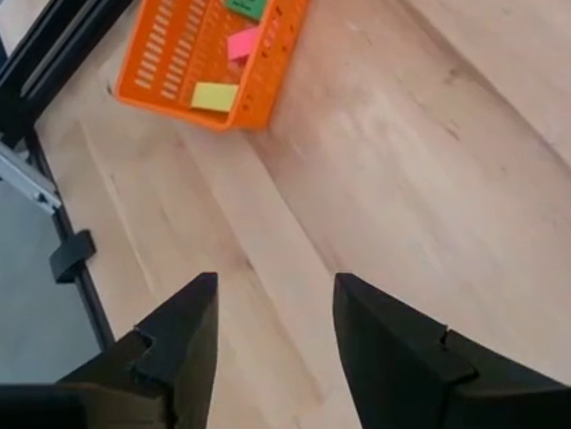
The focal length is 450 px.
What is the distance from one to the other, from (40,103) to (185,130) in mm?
205

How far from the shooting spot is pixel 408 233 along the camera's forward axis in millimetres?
273

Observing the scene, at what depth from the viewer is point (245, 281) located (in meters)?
0.32

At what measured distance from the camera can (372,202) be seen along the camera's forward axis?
0.28 m

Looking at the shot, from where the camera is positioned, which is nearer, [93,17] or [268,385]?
[268,385]

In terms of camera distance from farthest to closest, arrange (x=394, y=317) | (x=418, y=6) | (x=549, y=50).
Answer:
(x=418, y=6)
(x=549, y=50)
(x=394, y=317)

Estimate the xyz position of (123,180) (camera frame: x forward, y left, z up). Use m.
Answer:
(0.388, 0.145, 0.030)

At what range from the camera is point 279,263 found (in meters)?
0.31

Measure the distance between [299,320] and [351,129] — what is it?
12.9cm

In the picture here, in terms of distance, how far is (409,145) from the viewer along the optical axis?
27.8 centimetres

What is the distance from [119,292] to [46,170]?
167 mm

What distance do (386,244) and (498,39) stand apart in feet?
0.43

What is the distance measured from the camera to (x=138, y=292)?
14.42 inches

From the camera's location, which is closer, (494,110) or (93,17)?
(494,110)

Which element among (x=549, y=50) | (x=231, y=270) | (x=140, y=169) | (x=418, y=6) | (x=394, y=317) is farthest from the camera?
(x=140, y=169)

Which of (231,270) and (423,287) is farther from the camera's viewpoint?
(231,270)

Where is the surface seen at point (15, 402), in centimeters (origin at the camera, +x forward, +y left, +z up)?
(3.3, 2.1, -1.5)

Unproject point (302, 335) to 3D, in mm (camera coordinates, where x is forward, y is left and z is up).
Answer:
(296, -10, -79)

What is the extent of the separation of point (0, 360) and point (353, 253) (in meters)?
2.04

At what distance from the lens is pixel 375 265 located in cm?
28.0

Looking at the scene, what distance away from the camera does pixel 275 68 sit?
12.08 inches

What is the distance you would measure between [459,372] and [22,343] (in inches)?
81.24

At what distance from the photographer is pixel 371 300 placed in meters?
0.09
